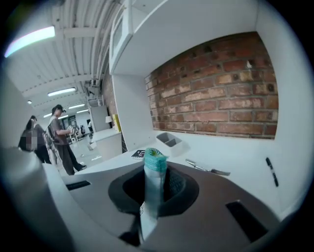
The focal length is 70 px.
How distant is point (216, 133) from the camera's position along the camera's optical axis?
0.33m

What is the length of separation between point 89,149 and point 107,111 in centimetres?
182.5

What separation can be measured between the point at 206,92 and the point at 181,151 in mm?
324

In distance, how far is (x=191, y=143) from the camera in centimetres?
35.8

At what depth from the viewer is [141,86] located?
50.8cm

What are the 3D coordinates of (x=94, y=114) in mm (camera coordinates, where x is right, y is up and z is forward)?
(-1978, 320, 1941)

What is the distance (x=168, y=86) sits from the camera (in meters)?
0.47

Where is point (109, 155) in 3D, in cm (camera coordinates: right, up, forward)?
(-80.2, -53.8, 107.1)

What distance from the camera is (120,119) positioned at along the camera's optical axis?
42.2cm

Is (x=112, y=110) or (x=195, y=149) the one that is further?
(x=112, y=110)

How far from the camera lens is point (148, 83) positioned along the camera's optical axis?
60.0 centimetres

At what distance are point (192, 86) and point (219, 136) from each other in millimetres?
294

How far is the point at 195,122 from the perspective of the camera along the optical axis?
0.41 meters

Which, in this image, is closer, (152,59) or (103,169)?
(103,169)

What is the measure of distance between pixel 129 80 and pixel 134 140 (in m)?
0.41

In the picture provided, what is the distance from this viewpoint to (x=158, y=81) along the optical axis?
20.47 inches

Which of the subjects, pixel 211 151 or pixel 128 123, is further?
pixel 128 123
